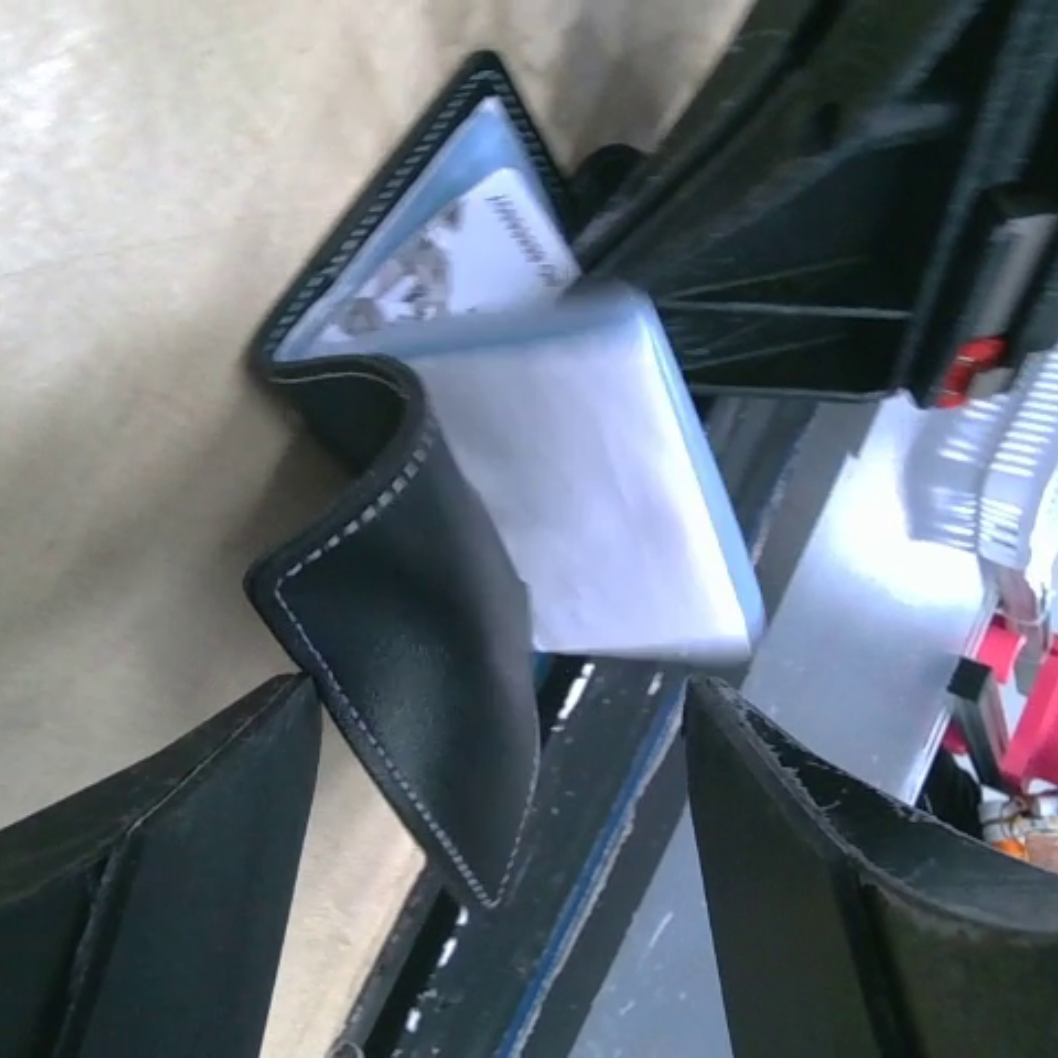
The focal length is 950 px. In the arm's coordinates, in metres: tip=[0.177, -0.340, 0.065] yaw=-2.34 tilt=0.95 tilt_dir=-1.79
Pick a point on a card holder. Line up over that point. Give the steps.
Card holder: pixel (386, 596)
Going straight down, the gripper lands at: (454, 672)
Gap right in the picture ≈ -0.012 m
Gap up in the picture ≈ 0.019 m
Picture right, in the arm's axes = (cos(yaw), sin(yaw)) = (cos(-2.34), sin(-2.34)) = (-0.696, -0.718)
Picture up, in the arm's axes = (-sin(yaw), cos(yaw)) = (0.718, -0.696)
Move = gap right × picture right + gap up × picture up = -0.012 × (-0.696, -0.718) + 0.019 × (0.718, -0.696) = (0.022, -0.005) m
Goal = tip + move = (0.177, -0.340) + (0.022, -0.005) = (0.199, -0.345) m
Distance to move = √(0.022² + (-0.005)²) = 0.023 m
Lined up before moving (within 0.02 m)? 0.023 ≥ 0.02, so no
